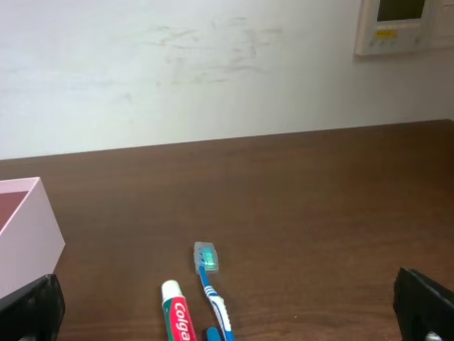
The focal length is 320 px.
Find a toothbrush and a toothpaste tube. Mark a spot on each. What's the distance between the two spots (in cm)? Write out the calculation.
Toothbrush: pixel (206, 263), depth ≈ 32.3 cm
Toothpaste tube: pixel (181, 331), depth ≈ 25.0 cm
Offset across the image ≈ 3.8 cm
Depth offset = 32.3 - 25.0 = 7.3 cm
Total distance = √(offset across the image² + depth offset²) = √(3.8² + 7.3²) = 8.2 cm
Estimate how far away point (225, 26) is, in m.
0.530
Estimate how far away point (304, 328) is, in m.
0.269
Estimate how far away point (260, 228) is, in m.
0.387
